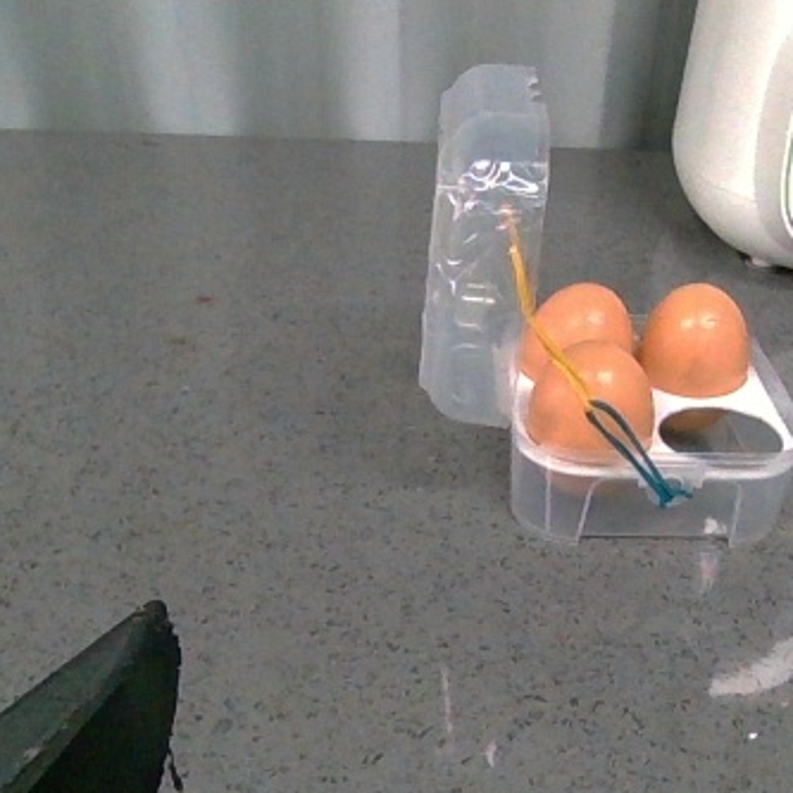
How far should the hand move laterally to line up with the top egg @ (x=696, y=346)? Measure in cm. Answer in JSON. Count left as positive.
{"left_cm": -7.0}
If the hand keeps moving straight where it points, how far until the fingertips are level with the top egg @ (x=696, y=346)? Measure in cm. Answer in JSON.
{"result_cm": 23.8}
